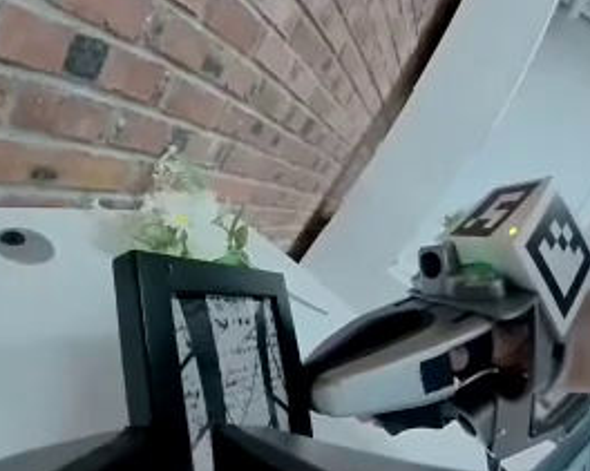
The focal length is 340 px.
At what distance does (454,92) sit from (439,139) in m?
0.15

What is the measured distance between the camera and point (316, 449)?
8.5cm

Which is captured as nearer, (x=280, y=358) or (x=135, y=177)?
(x=280, y=358)

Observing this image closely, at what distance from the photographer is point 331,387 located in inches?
6.80

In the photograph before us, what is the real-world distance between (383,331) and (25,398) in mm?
228

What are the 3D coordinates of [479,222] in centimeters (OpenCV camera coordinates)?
(12.1, -0.9, 22.5)

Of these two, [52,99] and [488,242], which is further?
[52,99]

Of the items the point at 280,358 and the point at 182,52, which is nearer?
the point at 280,358

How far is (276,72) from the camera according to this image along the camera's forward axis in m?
0.54

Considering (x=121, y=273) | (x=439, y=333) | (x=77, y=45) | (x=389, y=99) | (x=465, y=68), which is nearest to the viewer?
(x=121, y=273)

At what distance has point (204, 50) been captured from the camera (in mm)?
384

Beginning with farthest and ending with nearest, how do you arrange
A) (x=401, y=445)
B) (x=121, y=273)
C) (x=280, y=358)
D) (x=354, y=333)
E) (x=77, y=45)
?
(x=401, y=445) → (x=77, y=45) → (x=354, y=333) → (x=280, y=358) → (x=121, y=273)

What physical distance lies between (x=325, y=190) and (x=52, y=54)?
0.97 metres

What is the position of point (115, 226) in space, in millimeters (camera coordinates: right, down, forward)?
(-210, -13, 362)

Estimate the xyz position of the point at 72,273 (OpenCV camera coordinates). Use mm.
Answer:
(-192, 33, 251)

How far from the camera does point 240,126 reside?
0.54m

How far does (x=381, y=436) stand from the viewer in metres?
0.34

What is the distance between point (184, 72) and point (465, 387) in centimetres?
41.1

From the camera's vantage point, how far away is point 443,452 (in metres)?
0.40

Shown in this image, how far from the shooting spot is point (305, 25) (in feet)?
1.72

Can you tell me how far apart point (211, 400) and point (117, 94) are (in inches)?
13.13

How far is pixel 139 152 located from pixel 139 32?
0.493 feet

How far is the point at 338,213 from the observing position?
1.14 metres
